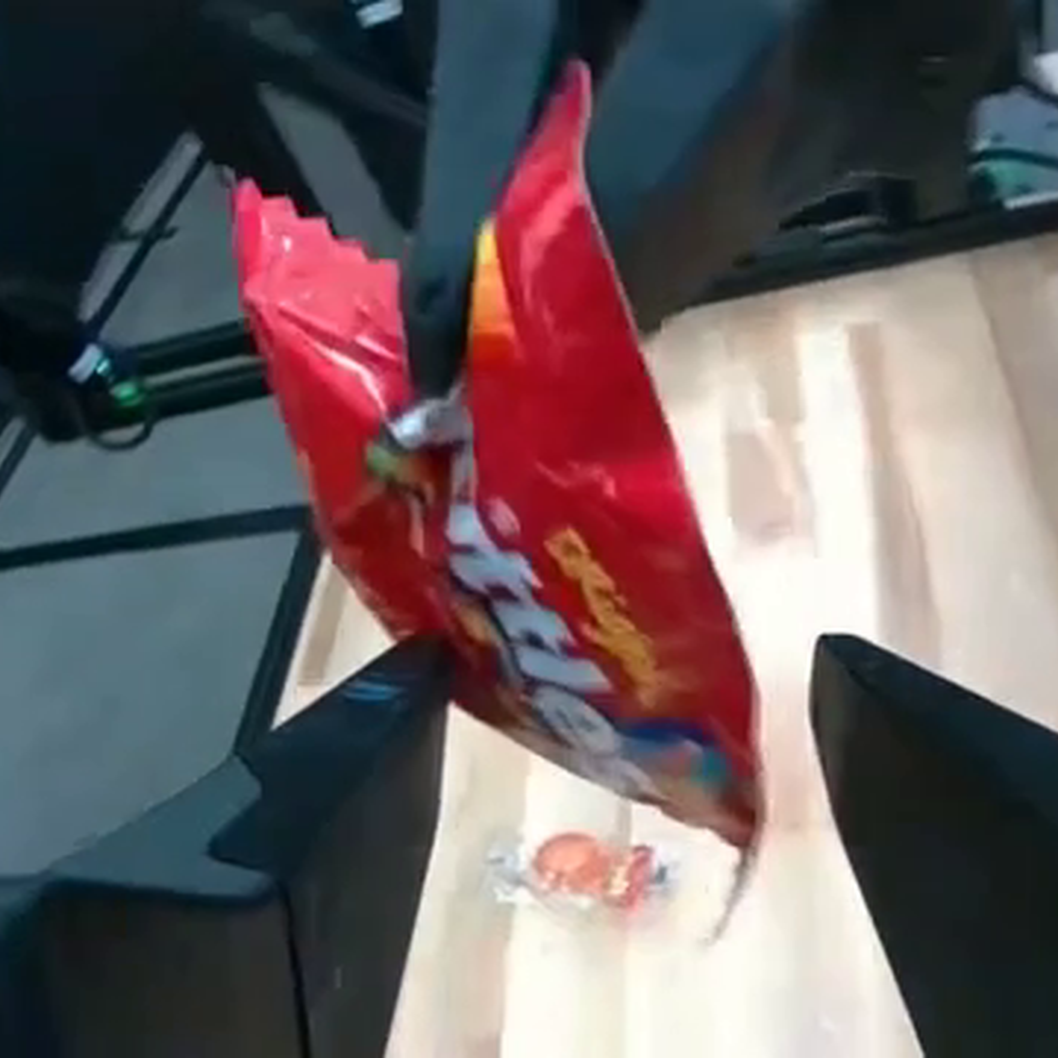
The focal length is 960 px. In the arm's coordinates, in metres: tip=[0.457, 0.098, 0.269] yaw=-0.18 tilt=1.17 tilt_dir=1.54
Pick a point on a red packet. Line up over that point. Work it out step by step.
Red packet: at (512, 518)
Going straight down, the gripper lands at: (655, 684)
Error right in the image ≈ -0.004 m
Error up in the image ≈ -0.005 m, ignoring height (the point only appears above the landing spot because of the viewpoint)
Image right, in the arm's axes = (cos(yaw), sin(yaw)) = (cos(-0.18), sin(-0.18)) = (0.984, -0.179)
Image up, in the arm's axes = (-sin(yaw), cos(yaw)) = (0.179, 0.984)
Move = error right × image right + error up × image up = -0.004 × (0.984, -0.179) + (-0.005) × (0.179, 0.984) = (-0.005, -0.004) m
Goal = tip + move = (0.457, 0.098) + (-0.005, -0.004) = (0.452, 0.094) m
Length of the move = √((-0.005)² + (-0.004)²) = 0.006 m
Lined up before the move (within 0.02 m)? 0.006 < 0.02, so yes
